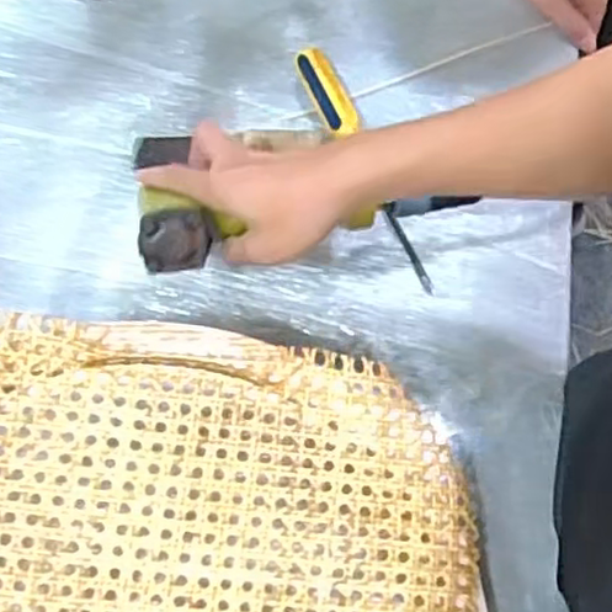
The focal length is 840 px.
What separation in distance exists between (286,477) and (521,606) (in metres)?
0.20

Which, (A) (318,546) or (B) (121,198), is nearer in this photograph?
(A) (318,546)

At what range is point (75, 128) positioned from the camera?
723 mm

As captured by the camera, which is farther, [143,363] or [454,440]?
[454,440]

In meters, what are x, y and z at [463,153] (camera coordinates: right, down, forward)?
(0.087, -0.085, 0.465)

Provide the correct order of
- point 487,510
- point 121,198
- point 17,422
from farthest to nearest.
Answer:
1. point 121,198
2. point 487,510
3. point 17,422

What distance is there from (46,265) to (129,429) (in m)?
0.20

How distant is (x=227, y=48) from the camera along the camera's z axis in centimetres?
75.2

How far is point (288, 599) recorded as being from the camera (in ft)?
1.81

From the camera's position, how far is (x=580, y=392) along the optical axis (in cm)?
62.4

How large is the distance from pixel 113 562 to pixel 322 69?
0.43 meters

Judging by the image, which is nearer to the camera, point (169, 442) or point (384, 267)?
point (169, 442)

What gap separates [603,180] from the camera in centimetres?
44.6

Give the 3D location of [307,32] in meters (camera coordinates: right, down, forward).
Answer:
(0.001, -0.253, 0.764)

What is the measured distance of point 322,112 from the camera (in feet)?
2.37

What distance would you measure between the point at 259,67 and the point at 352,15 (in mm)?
103

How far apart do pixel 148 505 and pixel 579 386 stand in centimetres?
32.5

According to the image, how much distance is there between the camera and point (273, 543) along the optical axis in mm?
554

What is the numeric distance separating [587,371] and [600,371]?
0.02 m

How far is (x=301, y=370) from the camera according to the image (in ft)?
1.86

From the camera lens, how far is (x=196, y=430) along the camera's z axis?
0.55 m

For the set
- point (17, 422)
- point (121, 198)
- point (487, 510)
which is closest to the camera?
point (17, 422)

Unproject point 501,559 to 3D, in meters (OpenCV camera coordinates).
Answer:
(0.141, 0.183, 0.621)
